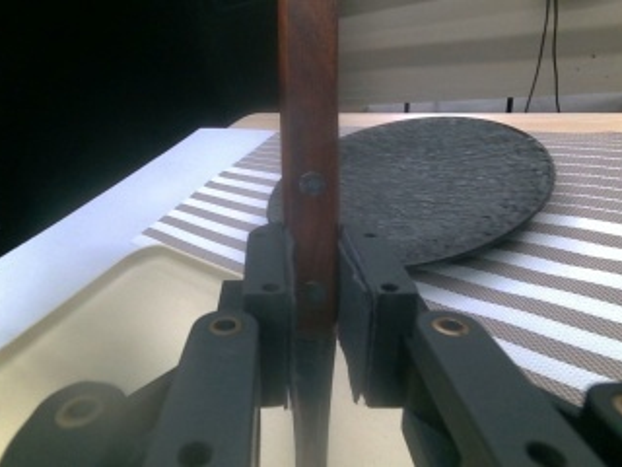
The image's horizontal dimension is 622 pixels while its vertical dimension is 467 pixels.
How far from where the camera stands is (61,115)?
72.3 cm

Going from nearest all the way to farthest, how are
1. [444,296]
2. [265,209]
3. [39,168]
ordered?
[444,296], [265,209], [39,168]

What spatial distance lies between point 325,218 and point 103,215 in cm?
46.7

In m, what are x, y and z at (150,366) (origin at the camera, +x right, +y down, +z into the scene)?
(-0.103, 0.085, 0.263)

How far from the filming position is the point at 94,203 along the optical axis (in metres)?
0.520

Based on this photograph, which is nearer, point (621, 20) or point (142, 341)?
point (142, 341)

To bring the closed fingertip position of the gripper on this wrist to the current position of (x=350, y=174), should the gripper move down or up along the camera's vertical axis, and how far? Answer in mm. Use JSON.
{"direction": "up", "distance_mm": 59}

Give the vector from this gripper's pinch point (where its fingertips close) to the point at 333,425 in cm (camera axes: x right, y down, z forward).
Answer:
(1.2, 8.5, 9.1)

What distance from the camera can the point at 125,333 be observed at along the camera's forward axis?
0.965 feet

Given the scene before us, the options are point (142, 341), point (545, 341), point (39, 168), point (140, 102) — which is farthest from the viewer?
point (140, 102)

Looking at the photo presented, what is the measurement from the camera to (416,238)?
28.8 cm

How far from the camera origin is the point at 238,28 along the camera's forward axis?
1.074 meters

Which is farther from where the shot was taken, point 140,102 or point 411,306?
point 140,102

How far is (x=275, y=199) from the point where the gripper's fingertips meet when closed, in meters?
0.243

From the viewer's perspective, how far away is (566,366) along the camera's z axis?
204 mm

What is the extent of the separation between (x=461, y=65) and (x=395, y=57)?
22.3 cm

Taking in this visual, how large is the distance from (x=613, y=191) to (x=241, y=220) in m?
0.278

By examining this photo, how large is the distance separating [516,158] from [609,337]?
5.87 inches

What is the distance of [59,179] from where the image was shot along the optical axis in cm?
73.8

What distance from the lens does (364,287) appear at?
77 mm

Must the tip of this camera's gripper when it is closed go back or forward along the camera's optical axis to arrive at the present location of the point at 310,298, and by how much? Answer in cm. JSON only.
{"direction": "back", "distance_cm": 2.4}

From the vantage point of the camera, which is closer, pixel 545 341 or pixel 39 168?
pixel 545 341

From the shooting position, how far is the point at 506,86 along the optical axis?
4.536 feet

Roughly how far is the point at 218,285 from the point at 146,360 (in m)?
0.074

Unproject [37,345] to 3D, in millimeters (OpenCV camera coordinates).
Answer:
(-211, 87, 308)

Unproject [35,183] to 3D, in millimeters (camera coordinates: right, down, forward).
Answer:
(-489, -88, 707)

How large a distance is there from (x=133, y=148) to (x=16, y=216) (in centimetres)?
26.1
